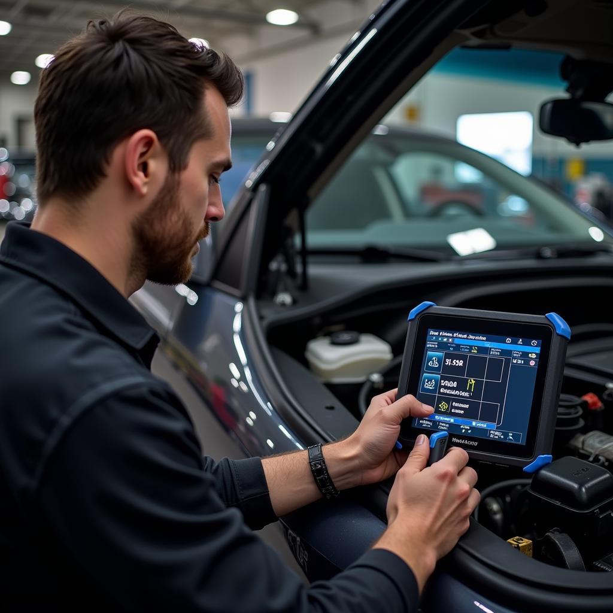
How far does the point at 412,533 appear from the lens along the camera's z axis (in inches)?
35.5

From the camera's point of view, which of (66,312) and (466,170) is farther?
(466,170)

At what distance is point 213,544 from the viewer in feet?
2.50

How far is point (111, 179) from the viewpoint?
0.89 m

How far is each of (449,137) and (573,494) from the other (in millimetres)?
2259

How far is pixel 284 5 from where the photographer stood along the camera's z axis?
13.3m

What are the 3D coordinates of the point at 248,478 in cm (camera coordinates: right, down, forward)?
(-10, 30, 118)

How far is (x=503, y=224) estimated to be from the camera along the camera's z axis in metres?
2.64

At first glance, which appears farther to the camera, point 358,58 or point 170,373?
point 170,373

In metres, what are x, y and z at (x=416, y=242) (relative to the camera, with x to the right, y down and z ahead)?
(0.41, -0.24, 2.49)

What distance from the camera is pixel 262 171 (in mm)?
1907

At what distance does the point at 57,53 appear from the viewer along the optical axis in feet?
3.20

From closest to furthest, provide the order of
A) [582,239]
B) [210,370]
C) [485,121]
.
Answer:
[210,370], [582,239], [485,121]

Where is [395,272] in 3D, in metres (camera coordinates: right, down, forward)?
(0.28, -0.11, 2.10)

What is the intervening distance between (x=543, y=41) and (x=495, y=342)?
0.80m

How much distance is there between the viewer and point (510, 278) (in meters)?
2.01

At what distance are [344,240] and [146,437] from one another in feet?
6.33

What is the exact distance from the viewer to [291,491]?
115 cm

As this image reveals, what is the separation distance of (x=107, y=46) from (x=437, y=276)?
1.24m

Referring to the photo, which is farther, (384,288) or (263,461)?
(384,288)

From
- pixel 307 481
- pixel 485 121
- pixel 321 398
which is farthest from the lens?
pixel 485 121

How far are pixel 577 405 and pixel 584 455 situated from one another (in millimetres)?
102

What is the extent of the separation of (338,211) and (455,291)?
990 mm
